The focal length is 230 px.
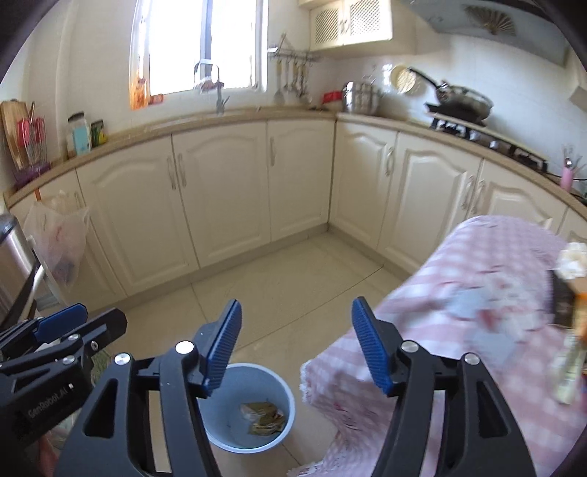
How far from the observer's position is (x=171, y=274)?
100.0 cm

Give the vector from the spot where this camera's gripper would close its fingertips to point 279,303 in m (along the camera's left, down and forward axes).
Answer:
(0.079, 0.230, 0.900)

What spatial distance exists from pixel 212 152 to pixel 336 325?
2.974ft

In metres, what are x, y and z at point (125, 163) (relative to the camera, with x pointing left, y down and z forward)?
(0.648, -0.313, 0.639)

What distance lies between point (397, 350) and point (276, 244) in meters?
1.259

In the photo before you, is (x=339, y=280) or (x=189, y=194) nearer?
(x=189, y=194)

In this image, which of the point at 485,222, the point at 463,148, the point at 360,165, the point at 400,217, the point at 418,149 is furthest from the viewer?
the point at 360,165

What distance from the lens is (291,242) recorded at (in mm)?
1386

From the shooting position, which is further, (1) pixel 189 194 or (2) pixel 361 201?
(2) pixel 361 201

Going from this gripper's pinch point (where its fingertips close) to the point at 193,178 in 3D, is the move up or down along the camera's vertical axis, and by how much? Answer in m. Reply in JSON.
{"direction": "up", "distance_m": 0.318}

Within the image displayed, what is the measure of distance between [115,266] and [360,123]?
1368 mm

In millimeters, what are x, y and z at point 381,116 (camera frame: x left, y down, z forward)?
(-631, -952, 1387)

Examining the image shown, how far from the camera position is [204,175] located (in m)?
0.872

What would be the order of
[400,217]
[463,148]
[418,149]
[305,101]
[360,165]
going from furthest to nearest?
[305,101] > [360,165] > [400,217] > [418,149] > [463,148]

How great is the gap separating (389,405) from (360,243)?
48.52 inches

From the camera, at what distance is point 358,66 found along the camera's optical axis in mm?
1326

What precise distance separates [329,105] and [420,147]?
1035mm

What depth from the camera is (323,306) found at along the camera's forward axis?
1011 millimetres

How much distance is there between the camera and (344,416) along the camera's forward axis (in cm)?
22.5

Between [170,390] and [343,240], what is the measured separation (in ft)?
4.696

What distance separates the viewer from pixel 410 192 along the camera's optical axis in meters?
0.917

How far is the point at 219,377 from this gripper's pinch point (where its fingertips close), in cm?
6.5

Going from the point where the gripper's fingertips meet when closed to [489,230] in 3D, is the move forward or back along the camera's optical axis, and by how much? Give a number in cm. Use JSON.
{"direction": "forward", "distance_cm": 7.1}

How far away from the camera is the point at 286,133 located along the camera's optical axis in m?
0.993

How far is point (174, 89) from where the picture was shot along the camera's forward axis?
105.8cm

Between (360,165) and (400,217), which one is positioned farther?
(360,165)

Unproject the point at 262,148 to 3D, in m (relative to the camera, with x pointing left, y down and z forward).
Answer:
(0.154, -0.446, 0.965)
